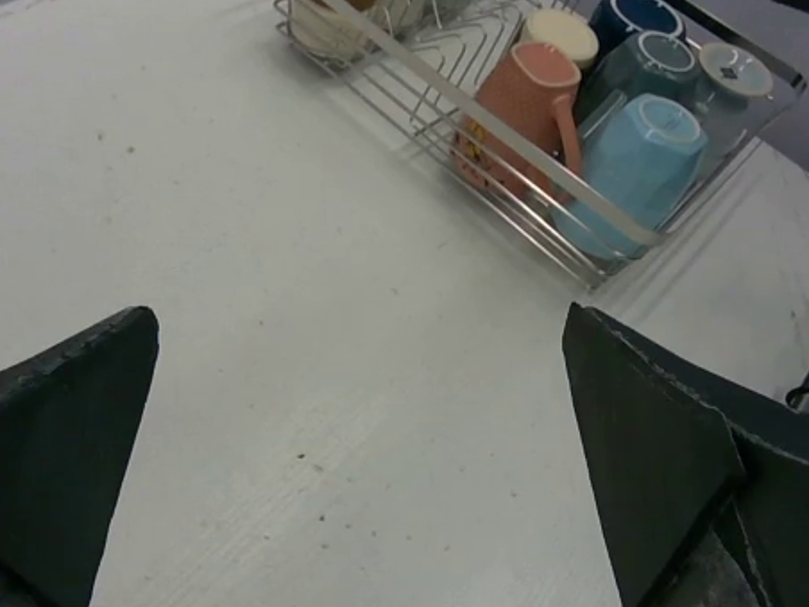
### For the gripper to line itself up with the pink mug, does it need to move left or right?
right

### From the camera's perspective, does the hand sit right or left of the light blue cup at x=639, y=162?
left

